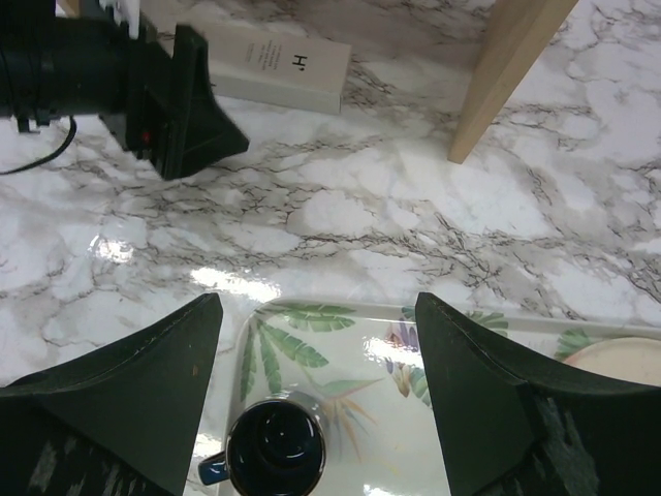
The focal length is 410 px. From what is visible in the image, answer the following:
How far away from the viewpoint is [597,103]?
412 millimetres

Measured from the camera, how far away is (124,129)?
0.263 meters

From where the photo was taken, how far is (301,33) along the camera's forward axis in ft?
1.402

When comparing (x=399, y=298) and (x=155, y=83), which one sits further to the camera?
(x=399, y=298)

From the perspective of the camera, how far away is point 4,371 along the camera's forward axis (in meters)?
0.342

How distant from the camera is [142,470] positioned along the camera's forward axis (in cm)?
8.8

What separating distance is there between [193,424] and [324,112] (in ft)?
1.123

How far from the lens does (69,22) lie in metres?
0.228

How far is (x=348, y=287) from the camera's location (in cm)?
36.3

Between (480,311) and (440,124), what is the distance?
187 millimetres

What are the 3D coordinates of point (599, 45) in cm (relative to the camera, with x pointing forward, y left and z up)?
(43.0, -28.5, 21.9)

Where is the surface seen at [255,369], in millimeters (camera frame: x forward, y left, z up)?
(342, 66, -101)

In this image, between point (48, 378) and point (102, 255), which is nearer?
point (48, 378)

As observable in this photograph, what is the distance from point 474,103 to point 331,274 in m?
0.191

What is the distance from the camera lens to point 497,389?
0.077m

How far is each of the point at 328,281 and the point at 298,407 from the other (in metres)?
0.129

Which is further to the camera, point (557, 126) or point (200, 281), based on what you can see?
point (557, 126)
